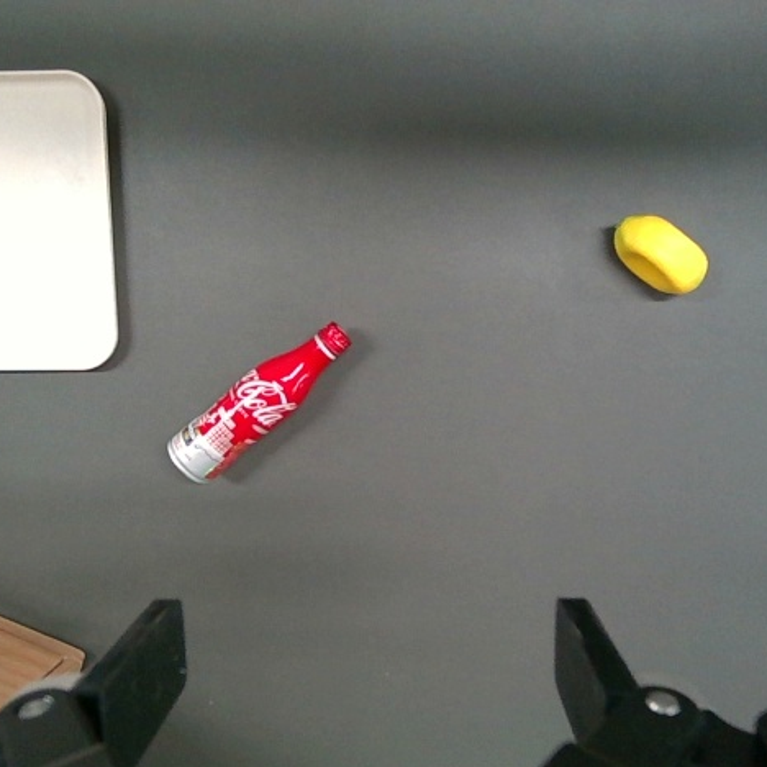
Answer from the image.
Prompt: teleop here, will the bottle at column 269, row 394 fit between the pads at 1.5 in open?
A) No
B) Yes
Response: A

